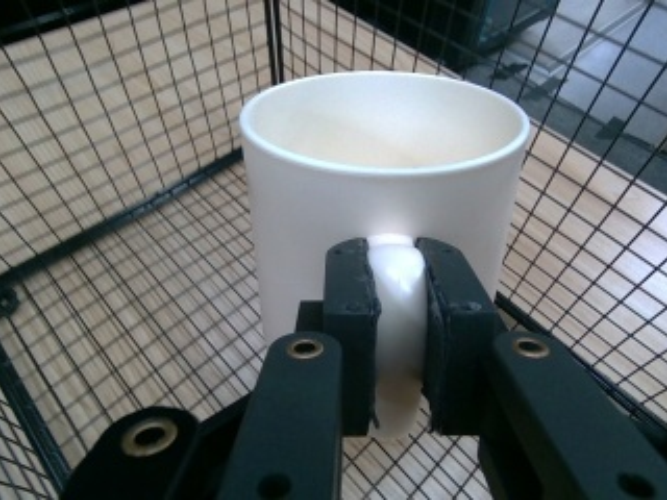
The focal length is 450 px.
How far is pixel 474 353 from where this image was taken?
0.07 m

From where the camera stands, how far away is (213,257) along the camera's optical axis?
25.5 cm

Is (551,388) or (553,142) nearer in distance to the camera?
(551,388)

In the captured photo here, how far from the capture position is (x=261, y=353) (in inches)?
8.69

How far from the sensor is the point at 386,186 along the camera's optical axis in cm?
8.8

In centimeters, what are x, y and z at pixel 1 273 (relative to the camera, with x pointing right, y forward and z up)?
(-17.0, 23.9, -1.2)

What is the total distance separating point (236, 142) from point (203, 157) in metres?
0.03

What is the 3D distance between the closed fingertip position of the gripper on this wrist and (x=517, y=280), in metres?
0.17

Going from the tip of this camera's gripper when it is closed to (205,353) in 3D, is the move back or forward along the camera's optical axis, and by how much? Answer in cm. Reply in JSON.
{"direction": "forward", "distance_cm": 10.9}

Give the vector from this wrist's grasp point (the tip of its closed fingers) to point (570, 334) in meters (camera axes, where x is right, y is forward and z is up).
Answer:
(0.110, 0.118, -0.038)

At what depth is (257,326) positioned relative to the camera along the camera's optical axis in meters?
0.23

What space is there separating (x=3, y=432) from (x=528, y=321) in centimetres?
24.9

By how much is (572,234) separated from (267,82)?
248mm

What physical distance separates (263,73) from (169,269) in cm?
19.4

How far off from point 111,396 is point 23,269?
0.298ft

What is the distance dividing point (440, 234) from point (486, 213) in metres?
0.01

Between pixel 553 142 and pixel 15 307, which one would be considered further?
pixel 553 142

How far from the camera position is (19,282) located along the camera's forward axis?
0.24 m

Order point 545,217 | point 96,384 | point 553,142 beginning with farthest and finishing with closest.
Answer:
point 553,142, point 545,217, point 96,384

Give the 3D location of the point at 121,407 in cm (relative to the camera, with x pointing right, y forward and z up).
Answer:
(-9.4, 20.5, -7.0)

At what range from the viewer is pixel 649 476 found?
0.05 meters

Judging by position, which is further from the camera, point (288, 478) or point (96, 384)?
point (96, 384)

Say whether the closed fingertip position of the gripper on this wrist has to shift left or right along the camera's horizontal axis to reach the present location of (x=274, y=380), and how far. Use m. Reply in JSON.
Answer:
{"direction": "left", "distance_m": 0.022}

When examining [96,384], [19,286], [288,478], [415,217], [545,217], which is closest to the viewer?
[288,478]

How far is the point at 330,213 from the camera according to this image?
0.09 meters

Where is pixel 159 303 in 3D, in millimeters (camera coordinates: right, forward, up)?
(-89, 237, -27)

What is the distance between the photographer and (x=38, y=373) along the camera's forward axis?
0.701 ft
